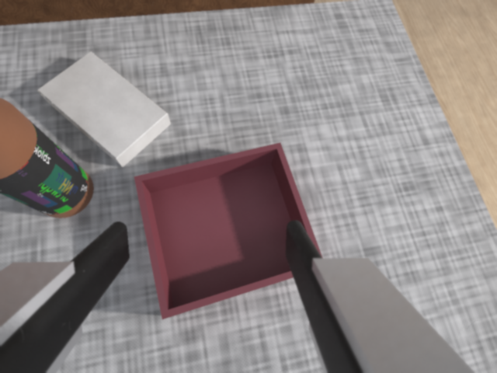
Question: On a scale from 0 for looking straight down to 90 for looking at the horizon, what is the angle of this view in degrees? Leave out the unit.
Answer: 20

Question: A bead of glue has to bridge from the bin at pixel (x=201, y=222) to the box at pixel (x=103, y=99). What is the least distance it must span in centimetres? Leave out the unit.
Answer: 3.4

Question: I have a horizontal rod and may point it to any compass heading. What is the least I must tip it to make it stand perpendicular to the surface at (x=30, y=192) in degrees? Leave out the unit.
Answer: 0

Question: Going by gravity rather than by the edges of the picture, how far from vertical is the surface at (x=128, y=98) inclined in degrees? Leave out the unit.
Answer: 90

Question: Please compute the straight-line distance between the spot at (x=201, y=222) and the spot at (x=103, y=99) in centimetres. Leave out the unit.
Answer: 15.9

